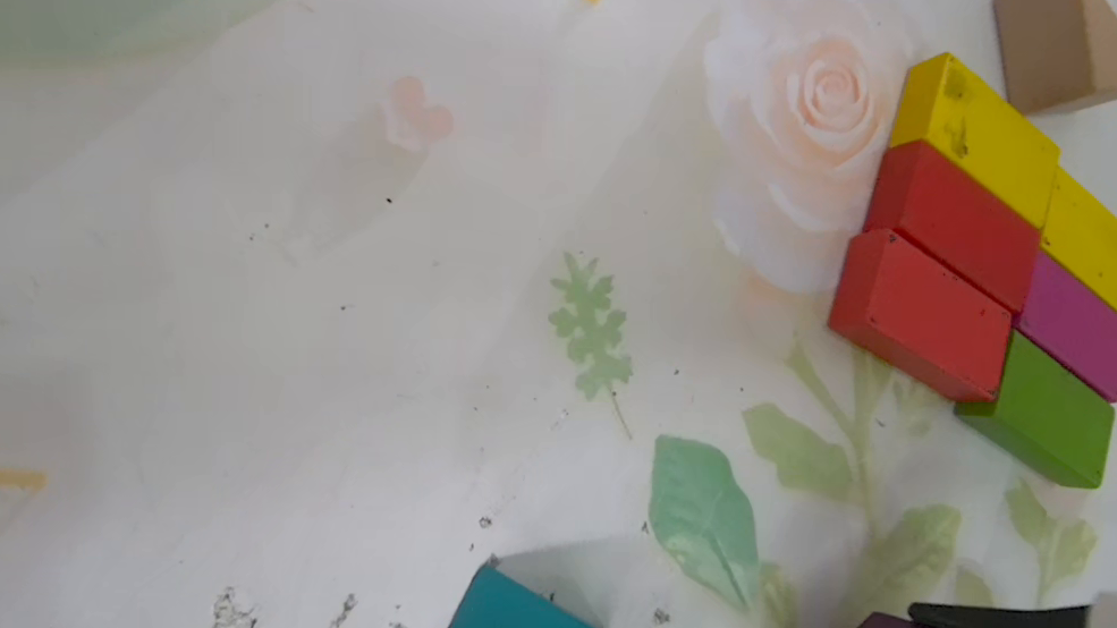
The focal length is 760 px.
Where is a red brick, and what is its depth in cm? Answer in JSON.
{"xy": [911, 312], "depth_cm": 23.0}
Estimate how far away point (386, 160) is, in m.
0.178
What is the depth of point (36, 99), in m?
0.149
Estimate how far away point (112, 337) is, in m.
0.153
